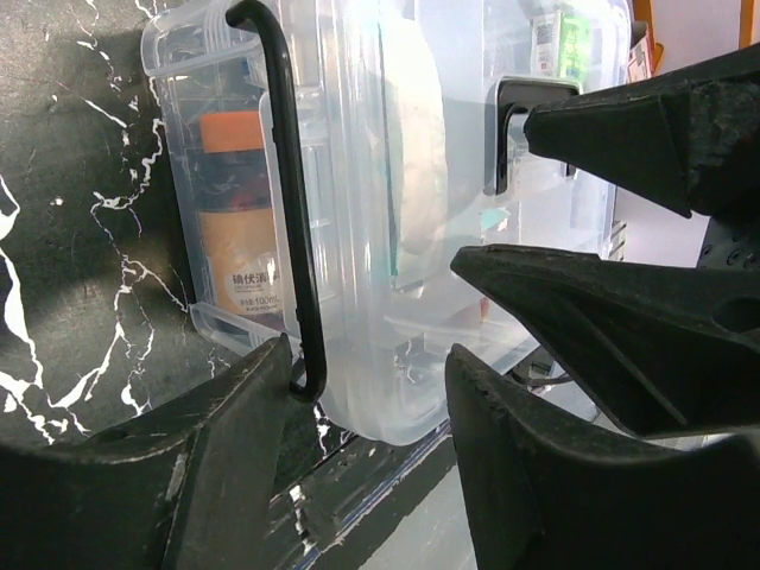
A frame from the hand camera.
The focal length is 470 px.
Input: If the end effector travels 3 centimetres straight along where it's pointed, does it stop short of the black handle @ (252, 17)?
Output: Yes
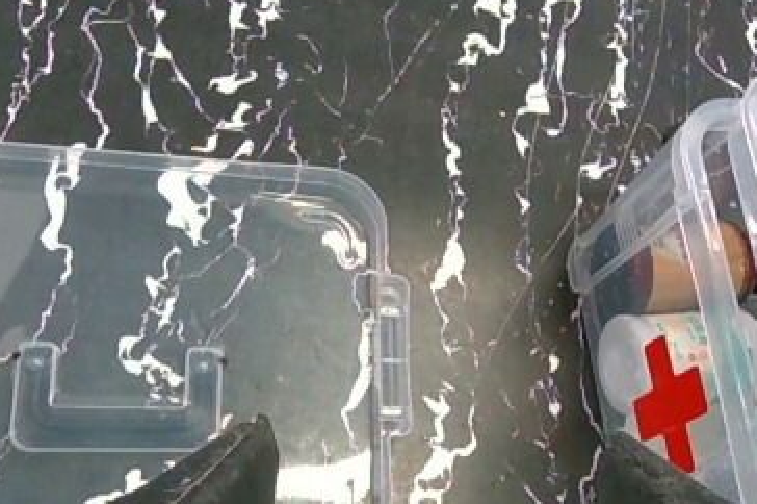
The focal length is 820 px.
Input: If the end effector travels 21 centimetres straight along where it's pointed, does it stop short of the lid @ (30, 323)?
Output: No
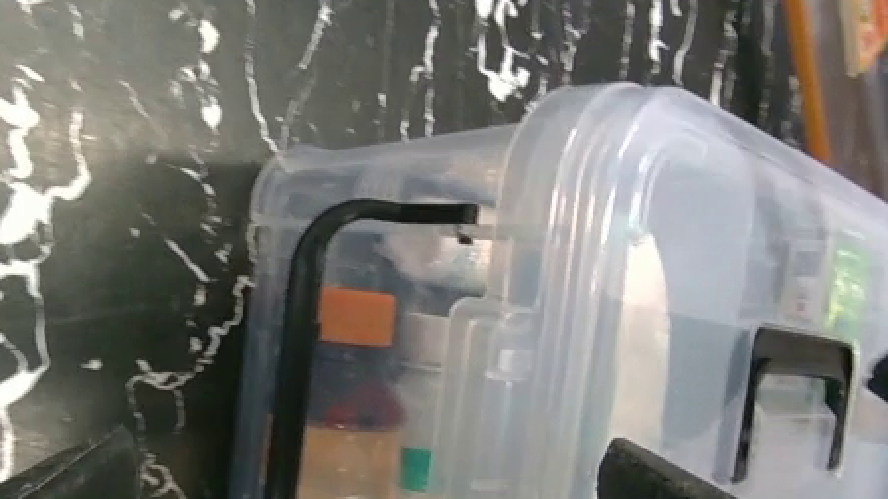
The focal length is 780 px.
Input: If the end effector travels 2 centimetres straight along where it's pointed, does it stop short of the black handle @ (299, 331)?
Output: Yes
